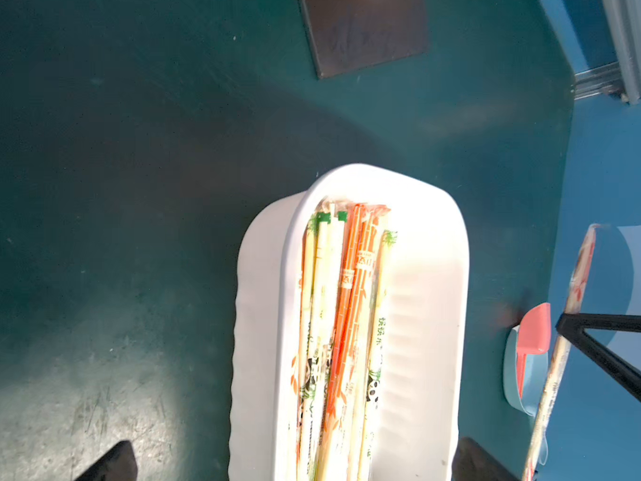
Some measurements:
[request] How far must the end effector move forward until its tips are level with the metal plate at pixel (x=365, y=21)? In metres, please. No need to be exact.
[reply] about 0.21 meters
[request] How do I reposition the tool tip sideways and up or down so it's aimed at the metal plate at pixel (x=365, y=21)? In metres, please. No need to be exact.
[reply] 0.05 meters to the right; 0.12 meters up
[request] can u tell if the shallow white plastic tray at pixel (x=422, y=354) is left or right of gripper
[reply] right
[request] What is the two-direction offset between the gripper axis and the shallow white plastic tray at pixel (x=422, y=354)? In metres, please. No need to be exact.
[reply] 0.09 meters to the right; 0.08 meters down
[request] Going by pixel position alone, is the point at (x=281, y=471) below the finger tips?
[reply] yes
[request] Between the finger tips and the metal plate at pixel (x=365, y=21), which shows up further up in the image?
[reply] the metal plate at pixel (x=365, y=21)
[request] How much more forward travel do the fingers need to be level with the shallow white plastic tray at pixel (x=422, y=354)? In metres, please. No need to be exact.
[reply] about 0.12 meters
